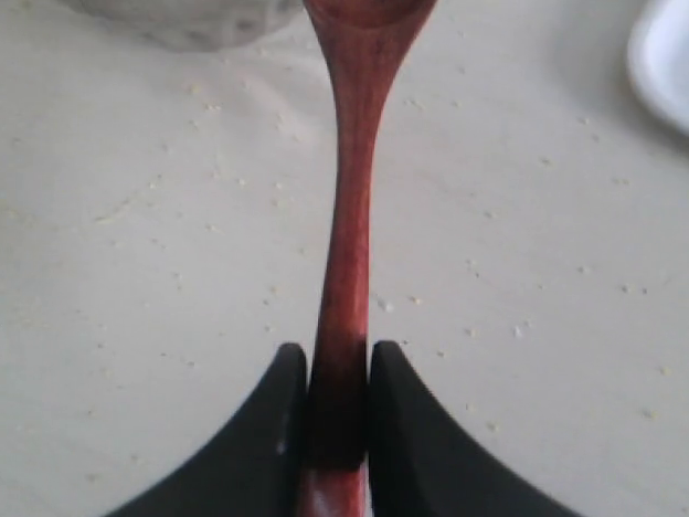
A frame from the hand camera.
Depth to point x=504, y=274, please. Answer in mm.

198 millimeters.

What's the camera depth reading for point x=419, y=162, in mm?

213 millimeters.

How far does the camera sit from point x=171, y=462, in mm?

191 millimeters.

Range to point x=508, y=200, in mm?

205 millimeters.

